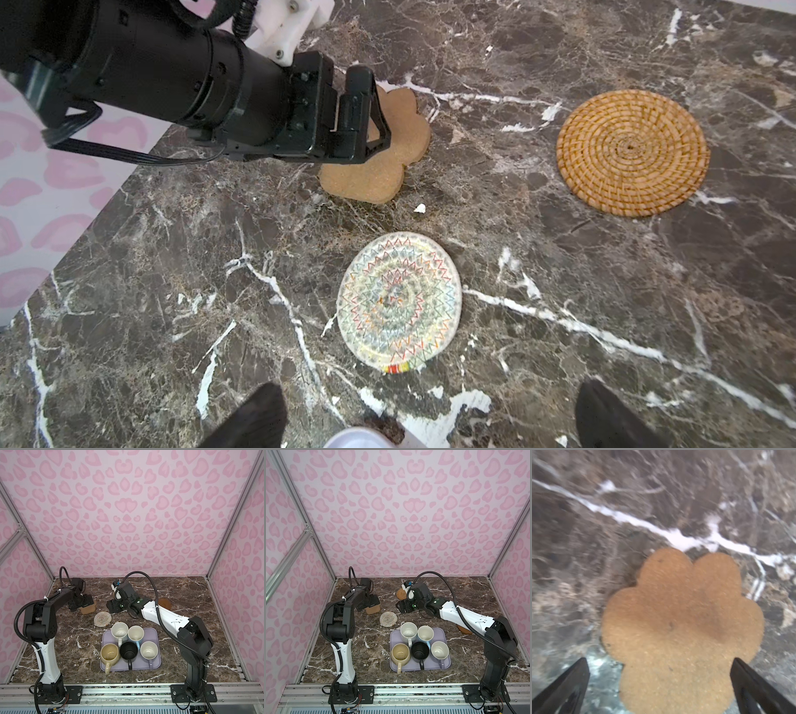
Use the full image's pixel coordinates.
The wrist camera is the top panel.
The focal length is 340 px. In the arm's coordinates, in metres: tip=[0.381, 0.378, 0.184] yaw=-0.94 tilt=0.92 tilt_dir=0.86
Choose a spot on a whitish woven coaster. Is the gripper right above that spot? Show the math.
Whitish woven coaster: at (399, 302)
Going straight down, the gripper lands at: (491, 379)
Offset right in the picture ≈ -0.070 m
Offset up in the picture ≈ 0.054 m
Picture right, in the arm's axes = (cos(yaw), sin(yaw)) = (cos(-0.94), sin(-0.94)) = (0.590, -0.808)
Picture up, in the arm's axes = (-sin(yaw), cos(yaw)) = (0.808, 0.590)
Move = offset right * picture right + offset up * picture up = -0.070 * (0.590, -0.808) + 0.054 * (0.808, 0.590) = (0.002, 0.088) m
Target = tip + move = (0.381, 0.378) + (0.002, 0.088) = (0.383, 0.466) m
Length of the move = sqrt(0.002^2 + 0.088^2) = 0.088 m
Lined up (within 0.02 m)? 0.088 >= 0.02, so no
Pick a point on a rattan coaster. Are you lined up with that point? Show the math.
Rattan coaster: at (631, 151)
Going straight down, the gripper lands at: (491, 379)
Offset right in the picture ≈ 0.124 m
Offset up in the picture ≈ 0.153 m
Picture right, in the arm's axes = (cos(yaw), sin(yaw)) = (cos(-0.94), sin(-0.94)) = (0.590, -0.808)
Picture up, in the arm's axes = (-sin(yaw), cos(yaw)) = (0.808, 0.590)
Move = offset right * picture right + offset up * picture up = 0.124 * (0.590, -0.808) + 0.153 * (0.808, 0.590) = (0.197, -0.010) m
Target = tip + move = (0.381, 0.378) + (0.197, -0.010) = (0.578, 0.368) m
Length of the move = sqrt(0.197^2 + (-0.010)^2) = 0.197 m
Lined up (within 0.02 m)? 0.197 >= 0.02, so no
